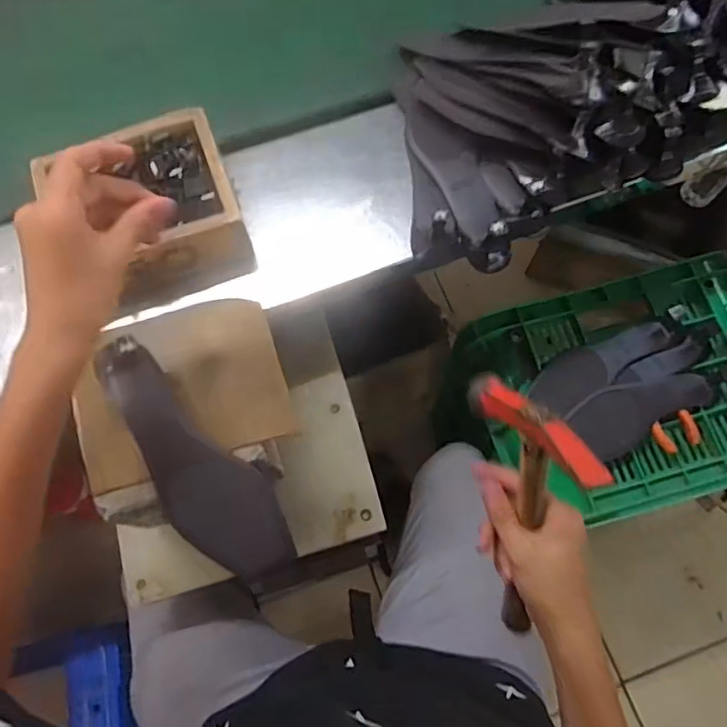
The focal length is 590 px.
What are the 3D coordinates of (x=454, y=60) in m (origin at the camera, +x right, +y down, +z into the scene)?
(0.103, -0.344, 0.668)

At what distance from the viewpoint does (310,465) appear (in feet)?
2.14

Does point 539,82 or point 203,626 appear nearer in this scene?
point 539,82

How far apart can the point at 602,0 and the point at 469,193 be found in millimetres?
276

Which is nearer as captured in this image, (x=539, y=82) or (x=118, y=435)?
(x=118, y=435)

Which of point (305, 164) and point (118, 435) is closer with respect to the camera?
point (118, 435)

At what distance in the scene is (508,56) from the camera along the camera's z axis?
0.65m

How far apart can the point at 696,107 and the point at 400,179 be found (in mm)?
311

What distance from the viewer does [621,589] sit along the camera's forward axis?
4.041ft

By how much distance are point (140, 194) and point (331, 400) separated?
0.33 m

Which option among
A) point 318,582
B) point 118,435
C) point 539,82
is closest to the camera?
point 118,435

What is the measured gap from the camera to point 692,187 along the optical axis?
1.09 metres

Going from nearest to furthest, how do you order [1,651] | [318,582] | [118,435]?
[1,651] < [118,435] < [318,582]

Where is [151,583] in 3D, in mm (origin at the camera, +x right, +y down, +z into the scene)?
(-224, 233, 619)

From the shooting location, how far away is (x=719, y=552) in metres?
1.27

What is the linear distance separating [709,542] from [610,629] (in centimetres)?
29.8

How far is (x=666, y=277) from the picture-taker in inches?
31.86

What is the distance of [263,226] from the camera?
636mm

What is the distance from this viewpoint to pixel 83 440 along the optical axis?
51.8cm

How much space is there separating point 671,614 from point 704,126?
1.04m

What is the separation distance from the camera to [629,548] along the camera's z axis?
1.25m

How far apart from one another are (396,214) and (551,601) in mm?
401

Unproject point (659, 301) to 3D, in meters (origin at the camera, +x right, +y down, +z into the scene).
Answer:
(0.410, -0.086, 0.810)
